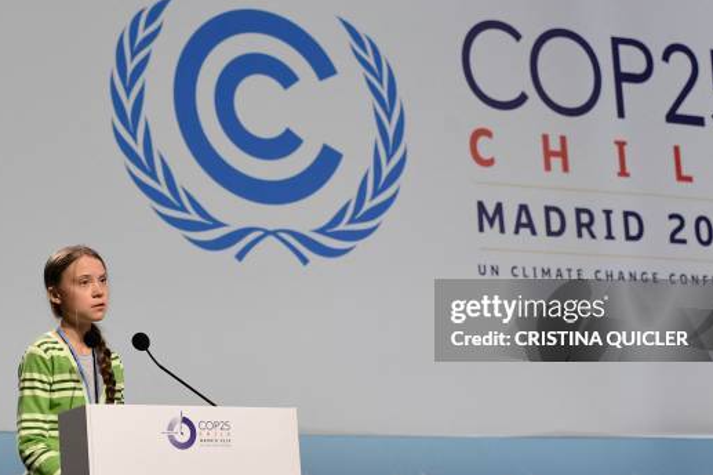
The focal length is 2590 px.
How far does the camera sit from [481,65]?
11559 millimetres

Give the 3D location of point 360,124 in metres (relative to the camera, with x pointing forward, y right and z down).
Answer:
(10.93, 0.02, -0.47)

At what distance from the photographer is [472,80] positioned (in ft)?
37.7

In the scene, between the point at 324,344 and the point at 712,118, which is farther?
the point at 712,118

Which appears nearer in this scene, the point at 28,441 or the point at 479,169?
the point at 28,441

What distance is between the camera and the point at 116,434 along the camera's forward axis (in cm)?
533

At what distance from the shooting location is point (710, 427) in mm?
11792

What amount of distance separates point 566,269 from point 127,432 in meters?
6.34

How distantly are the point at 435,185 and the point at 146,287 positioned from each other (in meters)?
1.74

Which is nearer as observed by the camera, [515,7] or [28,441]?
[28,441]

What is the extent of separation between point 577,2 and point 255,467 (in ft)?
21.8

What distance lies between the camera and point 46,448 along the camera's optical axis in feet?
20.7

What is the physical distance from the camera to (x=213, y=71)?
10599 millimetres

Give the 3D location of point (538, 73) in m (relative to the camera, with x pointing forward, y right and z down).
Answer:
(11.79, 0.83, -0.74)

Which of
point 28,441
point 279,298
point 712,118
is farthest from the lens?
point 712,118

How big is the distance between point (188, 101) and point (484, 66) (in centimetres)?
168

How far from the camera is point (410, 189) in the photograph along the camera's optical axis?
1103 centimetres

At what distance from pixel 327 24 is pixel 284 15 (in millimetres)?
214

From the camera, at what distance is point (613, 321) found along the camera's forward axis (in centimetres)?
1161

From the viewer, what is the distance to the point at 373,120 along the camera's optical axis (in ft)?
36.0

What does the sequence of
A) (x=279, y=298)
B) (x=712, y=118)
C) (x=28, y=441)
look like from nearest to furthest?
(x=28, y=441)
(x=279, y=298)
(x=712, y=118)

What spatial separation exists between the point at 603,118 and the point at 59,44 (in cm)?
304

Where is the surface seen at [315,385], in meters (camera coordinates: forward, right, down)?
(10.35, -0.17, 0.59)
